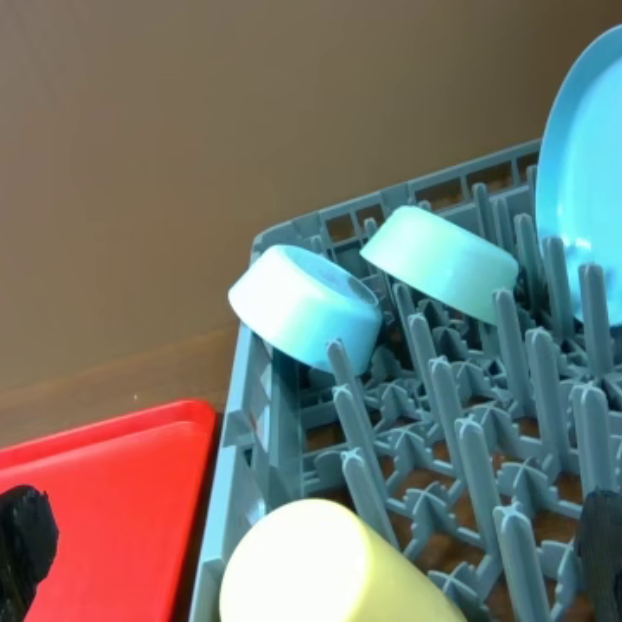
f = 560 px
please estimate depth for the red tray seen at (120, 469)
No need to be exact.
Approximately 0.46 m.
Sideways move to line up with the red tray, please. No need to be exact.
Maybe 0.16 m to the left.
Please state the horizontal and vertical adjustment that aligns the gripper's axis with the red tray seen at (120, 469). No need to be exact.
You'd move 0.16 m to the left and 0.24 m down.
